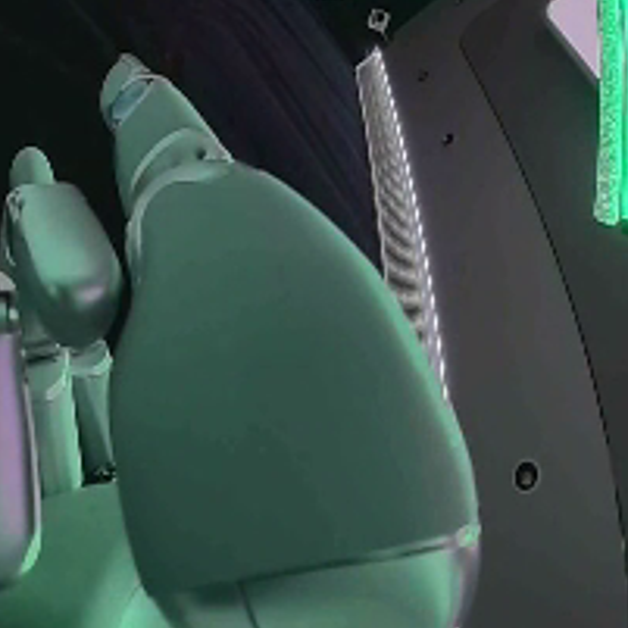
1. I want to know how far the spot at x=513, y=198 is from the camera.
~1.77 meters
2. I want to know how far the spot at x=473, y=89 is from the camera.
~2.16 meters
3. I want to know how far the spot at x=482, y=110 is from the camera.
~2.06 meters
